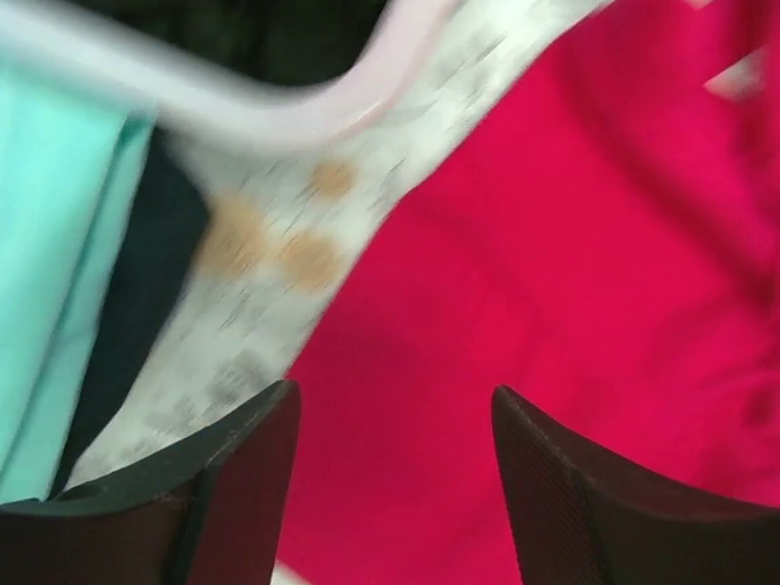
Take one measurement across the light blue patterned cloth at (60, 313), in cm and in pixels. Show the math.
True size ≈ 14.5 cm
Endpoints: (60, 83), (60, 453)
Size in the image = 453 - 83 = 370 px
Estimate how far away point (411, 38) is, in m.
0.144
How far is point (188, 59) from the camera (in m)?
0.225
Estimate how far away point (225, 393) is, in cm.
24.1
